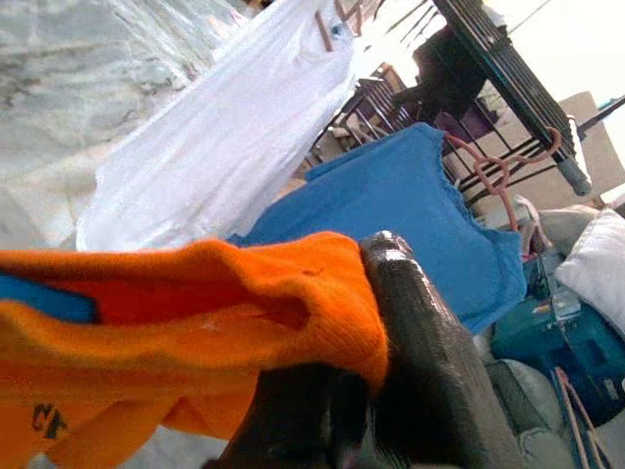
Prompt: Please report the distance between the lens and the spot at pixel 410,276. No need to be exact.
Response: I'd estimate 68 millimeters.

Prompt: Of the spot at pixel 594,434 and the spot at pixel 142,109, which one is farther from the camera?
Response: the spot at pixel 142,109

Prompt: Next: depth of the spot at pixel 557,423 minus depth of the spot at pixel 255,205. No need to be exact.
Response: 163 millimeters, approximately.

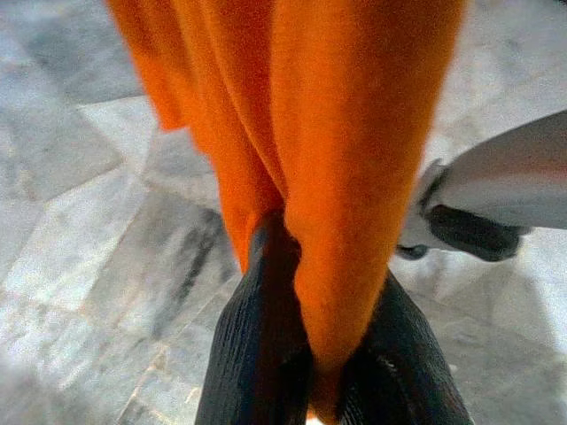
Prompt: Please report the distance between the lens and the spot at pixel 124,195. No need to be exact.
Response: I'd estimate 668 millimeters.

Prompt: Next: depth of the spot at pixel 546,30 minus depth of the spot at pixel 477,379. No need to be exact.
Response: 173 millimeters, approximately.

